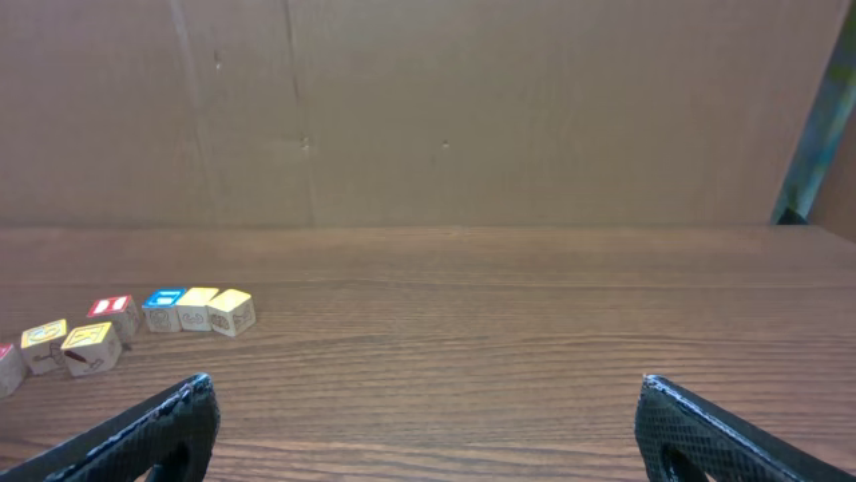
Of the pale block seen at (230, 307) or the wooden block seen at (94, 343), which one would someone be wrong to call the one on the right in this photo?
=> The wooden block
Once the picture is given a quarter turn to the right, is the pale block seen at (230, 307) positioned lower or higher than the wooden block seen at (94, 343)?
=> Lower
